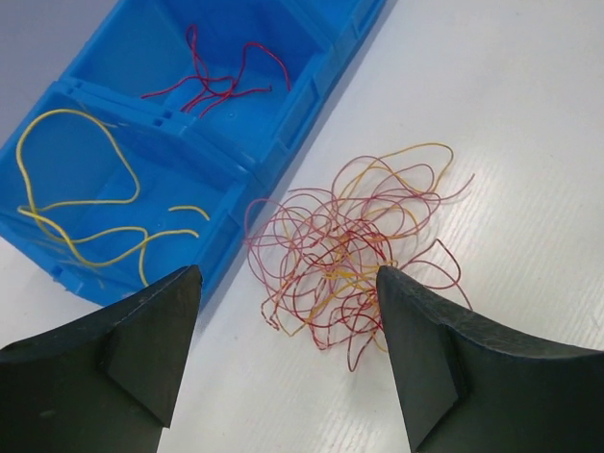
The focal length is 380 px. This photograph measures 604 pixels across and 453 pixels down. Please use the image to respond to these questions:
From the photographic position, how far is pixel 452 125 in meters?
0.352

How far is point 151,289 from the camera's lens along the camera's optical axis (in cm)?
11.4

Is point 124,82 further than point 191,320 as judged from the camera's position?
Yes

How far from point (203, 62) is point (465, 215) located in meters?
0.373

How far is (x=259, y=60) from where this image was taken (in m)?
0.425

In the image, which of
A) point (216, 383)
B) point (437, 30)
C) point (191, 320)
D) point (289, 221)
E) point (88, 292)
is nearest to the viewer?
point (191, 320)

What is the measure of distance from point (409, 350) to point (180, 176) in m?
0.369

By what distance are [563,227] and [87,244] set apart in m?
0.465

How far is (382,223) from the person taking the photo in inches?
13.18

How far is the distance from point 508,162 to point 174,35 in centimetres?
40.5

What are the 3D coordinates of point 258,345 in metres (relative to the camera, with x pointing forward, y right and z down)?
(0.325, -0.038, 0.104)

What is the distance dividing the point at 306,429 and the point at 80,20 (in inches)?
22.85

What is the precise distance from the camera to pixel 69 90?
37.3 centimetres

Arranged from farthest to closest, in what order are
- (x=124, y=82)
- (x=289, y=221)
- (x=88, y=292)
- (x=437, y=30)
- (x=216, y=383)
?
(x=124, y=82) > (x=437, y=30) > (x=289, y=221) > (x=216, y=383) > (x=88, y=292)

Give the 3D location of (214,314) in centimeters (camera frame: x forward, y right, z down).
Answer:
(35.1, -8.1, 8.2)

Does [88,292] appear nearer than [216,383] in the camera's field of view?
Yes

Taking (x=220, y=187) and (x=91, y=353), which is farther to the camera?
(x=220, y=187)

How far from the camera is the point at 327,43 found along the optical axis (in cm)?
36.0

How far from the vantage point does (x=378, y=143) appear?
0.369 metres

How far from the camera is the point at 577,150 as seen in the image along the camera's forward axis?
30.7 centimetres

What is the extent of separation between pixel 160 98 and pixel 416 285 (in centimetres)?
45.9

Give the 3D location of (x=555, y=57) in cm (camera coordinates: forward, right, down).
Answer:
(34.7, 23.5, -15.7)

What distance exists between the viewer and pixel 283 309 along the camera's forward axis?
33.2 centimetres
